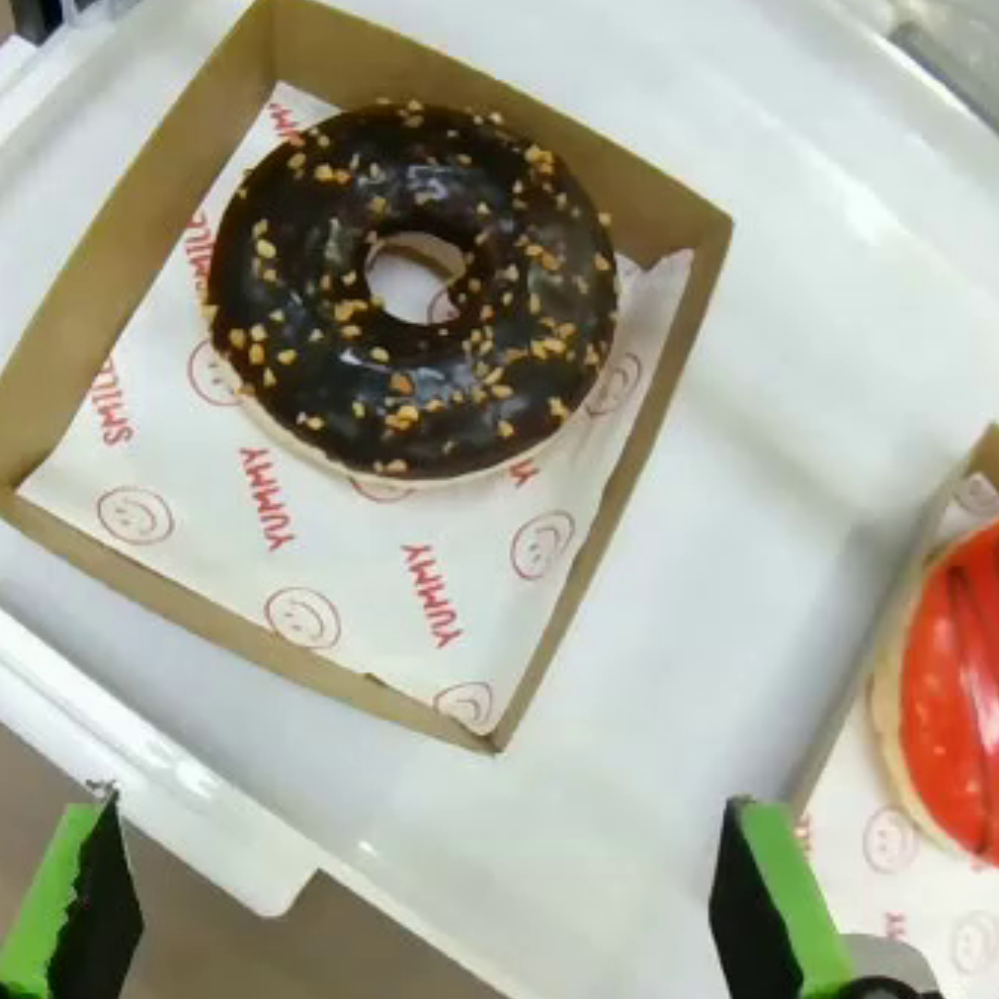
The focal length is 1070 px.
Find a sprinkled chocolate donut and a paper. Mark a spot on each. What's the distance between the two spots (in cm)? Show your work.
Sprinkled chocolate donut: at (443, 401), depth ≈ 21.9 cm
Paper: at (422, 588), depth ≈ 24.5 cm
Offset across the image ≈ 4.0 cm
Depth offset = 24.5 - 21.9 = 2.6 cm
Distance = sqrt(offset across the image^2 + depth offset^2) = sqrt(4.0^2 + 2.6^2) = 4.8 cm
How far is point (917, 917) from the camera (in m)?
0.248
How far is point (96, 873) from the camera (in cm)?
11.9
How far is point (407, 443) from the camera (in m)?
0.219
